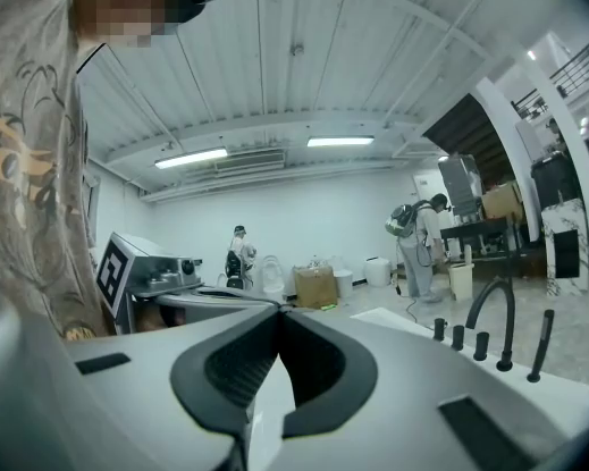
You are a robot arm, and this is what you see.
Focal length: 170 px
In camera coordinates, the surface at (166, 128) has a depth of 1.54 m.
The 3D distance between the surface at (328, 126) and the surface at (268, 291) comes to 2.95 m.
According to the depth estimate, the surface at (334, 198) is 3.85 m from the camera.
